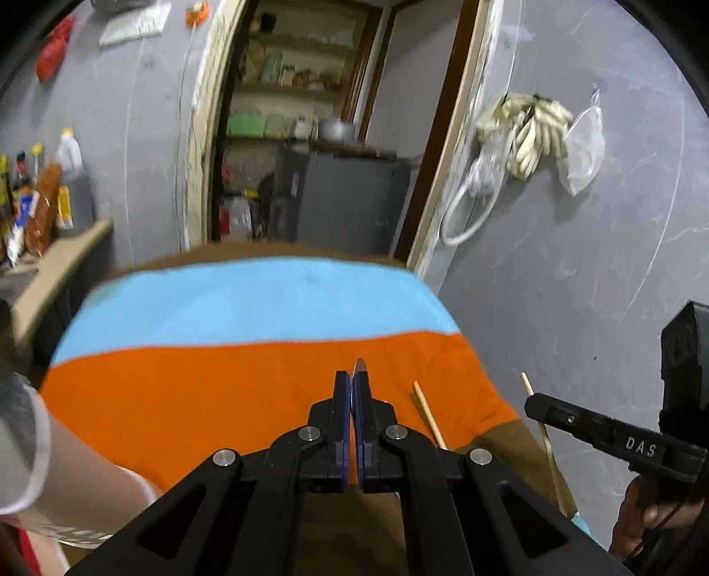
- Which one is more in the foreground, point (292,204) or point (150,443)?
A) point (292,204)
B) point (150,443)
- B
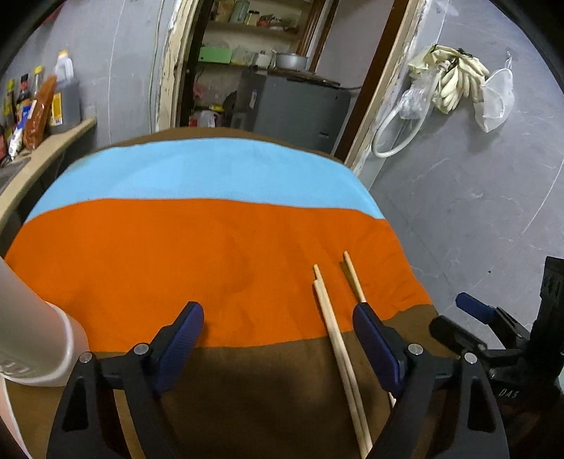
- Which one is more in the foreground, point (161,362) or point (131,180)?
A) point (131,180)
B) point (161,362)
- B
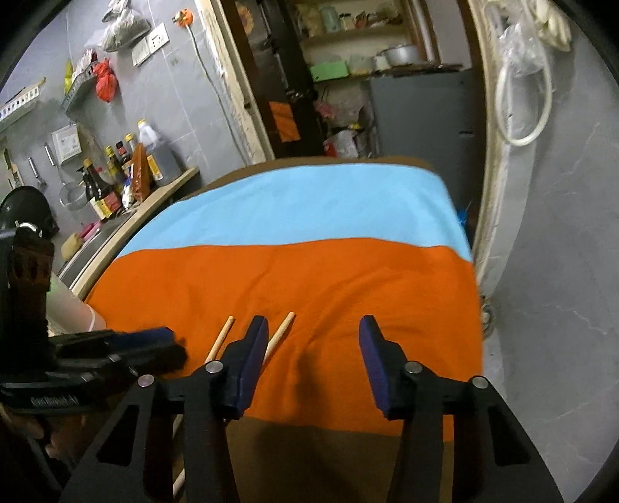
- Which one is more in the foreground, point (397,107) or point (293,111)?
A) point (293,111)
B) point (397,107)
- B
